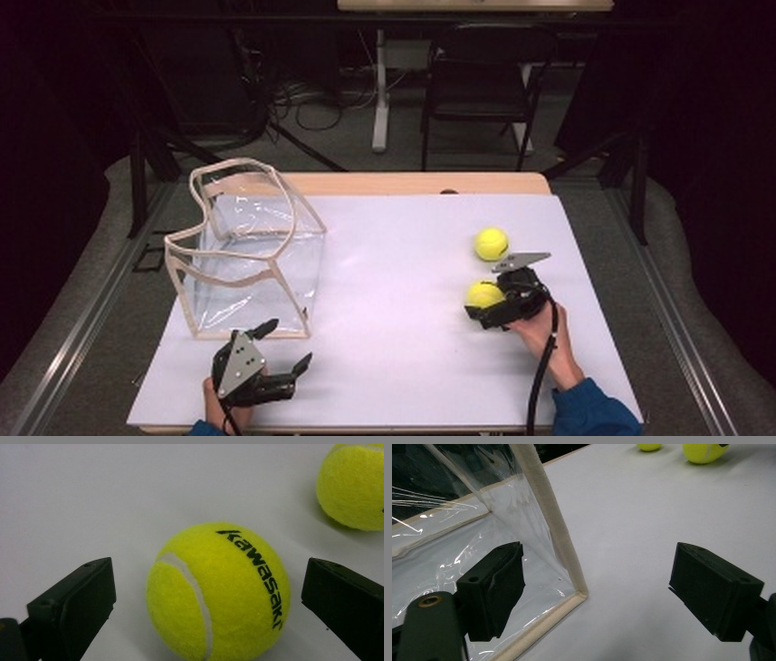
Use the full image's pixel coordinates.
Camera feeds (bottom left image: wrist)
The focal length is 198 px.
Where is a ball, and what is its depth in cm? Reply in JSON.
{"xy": [217, 590], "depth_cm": 6.6}
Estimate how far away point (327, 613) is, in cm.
7.8
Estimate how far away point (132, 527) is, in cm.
15.3
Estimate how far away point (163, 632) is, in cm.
7.7
